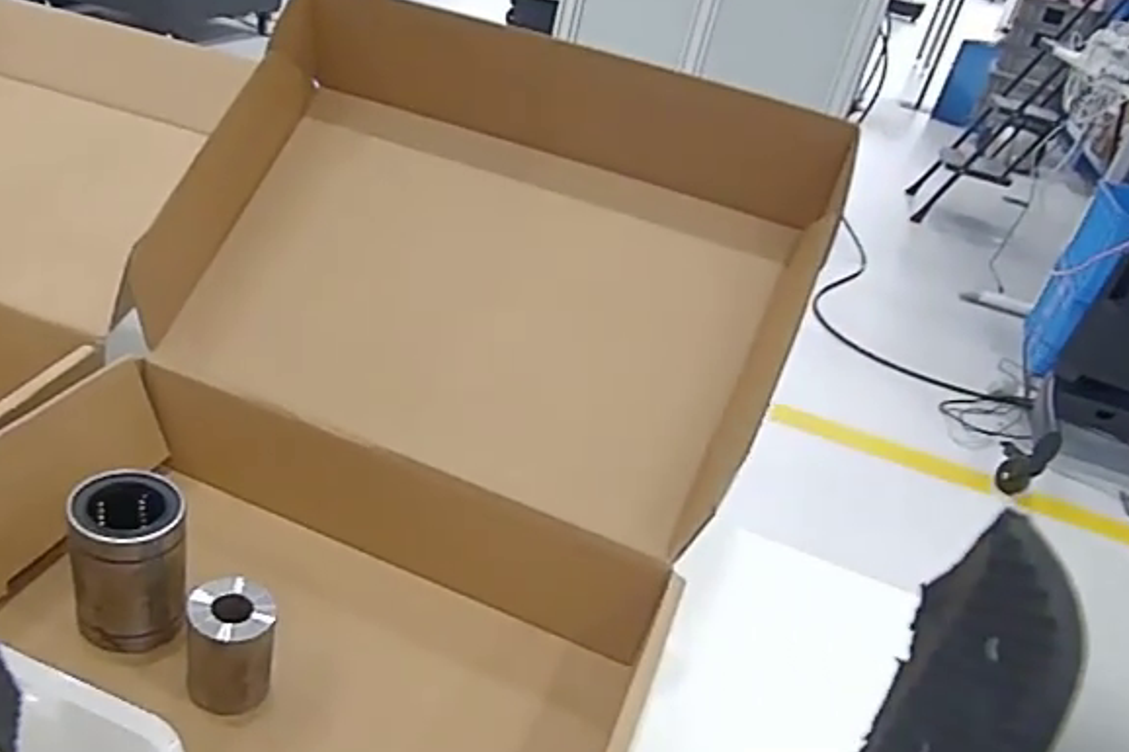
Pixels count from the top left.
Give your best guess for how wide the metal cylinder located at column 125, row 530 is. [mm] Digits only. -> 47
